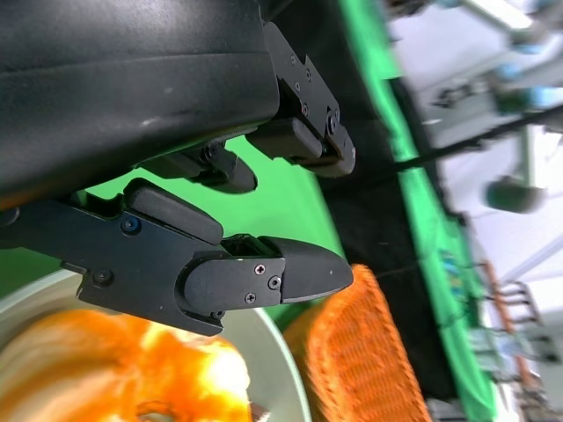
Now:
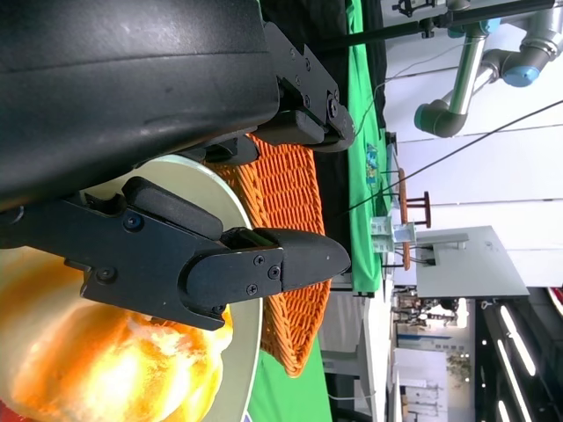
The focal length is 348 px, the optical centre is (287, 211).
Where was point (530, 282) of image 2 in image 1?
out of view
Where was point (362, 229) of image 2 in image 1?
[461, 348]
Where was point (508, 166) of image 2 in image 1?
out of view
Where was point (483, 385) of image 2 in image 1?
out of view
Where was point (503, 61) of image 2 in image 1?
out of view
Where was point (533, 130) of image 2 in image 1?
out of view
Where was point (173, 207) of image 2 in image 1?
on the gripper
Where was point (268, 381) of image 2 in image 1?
out of view
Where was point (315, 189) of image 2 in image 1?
[403, 370]
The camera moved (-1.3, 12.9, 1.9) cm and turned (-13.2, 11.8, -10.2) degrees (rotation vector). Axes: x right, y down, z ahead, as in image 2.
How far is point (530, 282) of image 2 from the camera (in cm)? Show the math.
In image 1: out of view, so can't triangulate
Depth by eye ≈ 206.7 cm
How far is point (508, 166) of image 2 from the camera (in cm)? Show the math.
In image 1: out of view, so can't triangulate
Depth by eye ≈ 176.8 cm
